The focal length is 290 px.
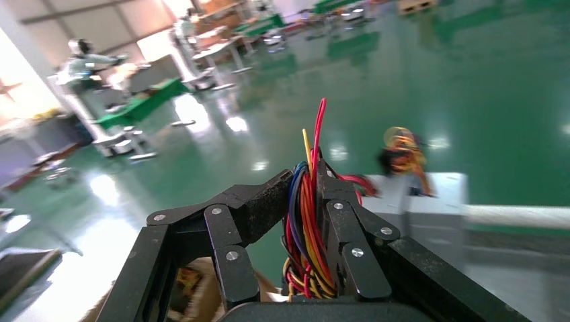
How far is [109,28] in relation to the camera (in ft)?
21.058

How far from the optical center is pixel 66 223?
3078 millimetres

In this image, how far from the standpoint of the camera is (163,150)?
12.806 ft

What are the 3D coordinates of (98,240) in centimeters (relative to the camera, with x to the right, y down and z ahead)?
(-165.0, 66.9, 253.3)

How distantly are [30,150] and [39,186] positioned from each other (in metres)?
0.697

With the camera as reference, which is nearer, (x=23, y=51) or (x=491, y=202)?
(x=491, y=202)

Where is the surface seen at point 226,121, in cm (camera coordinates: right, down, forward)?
(-82.2, -58.0, 395.8)

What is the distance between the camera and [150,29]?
7298 millimetres

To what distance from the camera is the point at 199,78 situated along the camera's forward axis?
6040 millimetres

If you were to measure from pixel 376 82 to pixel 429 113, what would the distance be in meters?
1.029

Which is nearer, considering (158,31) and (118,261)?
(118,261)

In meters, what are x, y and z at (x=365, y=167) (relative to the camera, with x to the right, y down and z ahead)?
(0.591, 0.026, 2.217)

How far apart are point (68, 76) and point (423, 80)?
13.229 ft

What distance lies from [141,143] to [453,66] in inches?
166.56

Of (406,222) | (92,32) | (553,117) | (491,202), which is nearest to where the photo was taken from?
(406,222)

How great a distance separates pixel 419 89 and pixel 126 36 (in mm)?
6746

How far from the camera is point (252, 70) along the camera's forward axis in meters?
6.069

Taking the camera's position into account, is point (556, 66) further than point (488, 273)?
Yes

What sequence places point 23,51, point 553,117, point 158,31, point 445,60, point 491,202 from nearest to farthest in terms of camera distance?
point 491,202
point 553,117
point 445,60
point 23,51
point 158,31

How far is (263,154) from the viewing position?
2851mm

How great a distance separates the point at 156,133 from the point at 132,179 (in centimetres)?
139.1

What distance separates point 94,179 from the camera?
3.854m

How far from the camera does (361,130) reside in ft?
8.766
